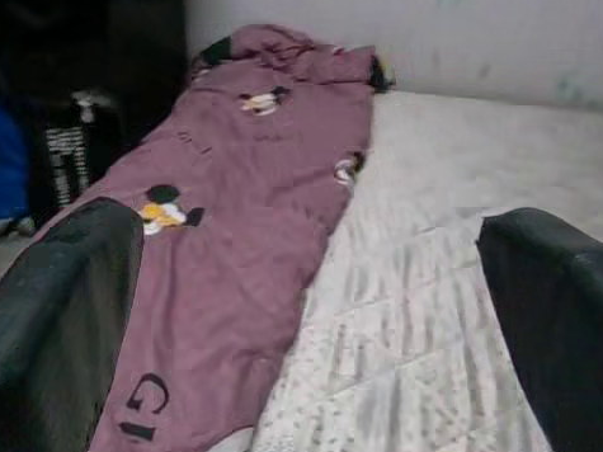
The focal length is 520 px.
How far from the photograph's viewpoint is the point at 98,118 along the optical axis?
1.192m

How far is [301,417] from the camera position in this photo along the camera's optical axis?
1.687ft

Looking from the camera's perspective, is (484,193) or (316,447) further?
(484,193)

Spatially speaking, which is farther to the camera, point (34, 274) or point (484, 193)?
point (484, 193)

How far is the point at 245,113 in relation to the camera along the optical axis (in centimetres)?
105.2

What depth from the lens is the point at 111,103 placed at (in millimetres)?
1162

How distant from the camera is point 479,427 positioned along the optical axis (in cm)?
51.8

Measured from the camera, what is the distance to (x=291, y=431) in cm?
50.0

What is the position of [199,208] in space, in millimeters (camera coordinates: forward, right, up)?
(782, -156, 26)

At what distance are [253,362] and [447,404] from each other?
200 millimetres

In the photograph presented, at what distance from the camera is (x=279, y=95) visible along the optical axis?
1.124m

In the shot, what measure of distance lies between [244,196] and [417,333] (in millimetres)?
335

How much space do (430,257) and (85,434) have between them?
70.1cm

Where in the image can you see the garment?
(235, 232)

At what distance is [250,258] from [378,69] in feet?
2.496

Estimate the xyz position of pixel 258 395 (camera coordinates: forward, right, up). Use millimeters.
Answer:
(506, -42, -164)

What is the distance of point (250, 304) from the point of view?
0.601 m

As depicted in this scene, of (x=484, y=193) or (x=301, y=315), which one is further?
(x=484, y=193)
